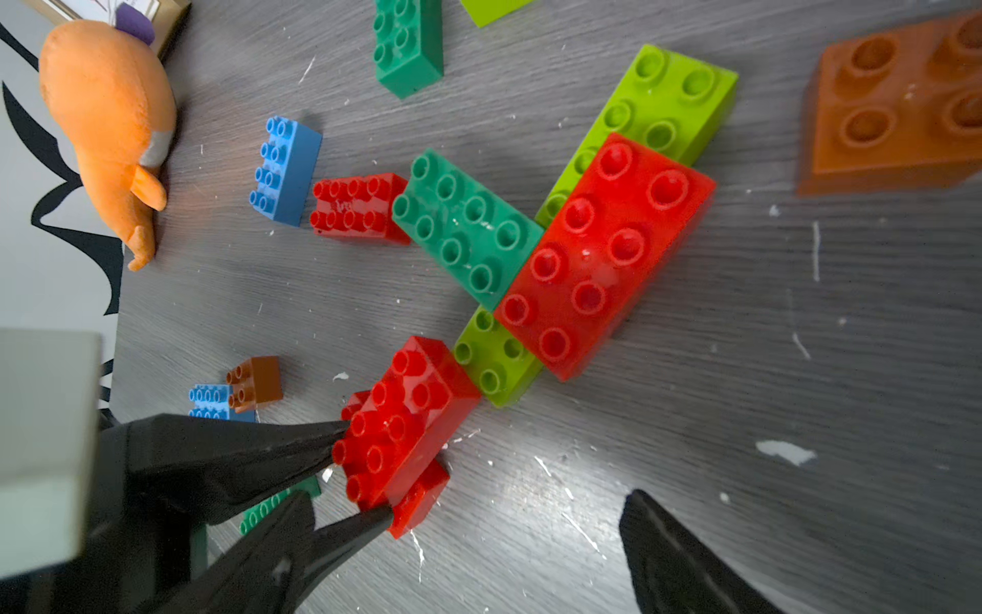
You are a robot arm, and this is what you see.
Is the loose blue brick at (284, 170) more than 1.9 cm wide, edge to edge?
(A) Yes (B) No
(A) Yes
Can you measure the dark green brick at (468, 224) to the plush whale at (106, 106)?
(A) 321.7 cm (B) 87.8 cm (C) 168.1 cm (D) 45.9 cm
(D) 45.9 cm
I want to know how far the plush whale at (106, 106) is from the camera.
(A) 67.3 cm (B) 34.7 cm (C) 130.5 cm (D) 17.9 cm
(B) 34.7 cm
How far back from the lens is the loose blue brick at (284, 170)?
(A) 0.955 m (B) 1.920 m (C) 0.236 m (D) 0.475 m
(C) 0.236 m
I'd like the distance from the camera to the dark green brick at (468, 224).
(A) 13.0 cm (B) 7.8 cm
(A) 13.0 cm
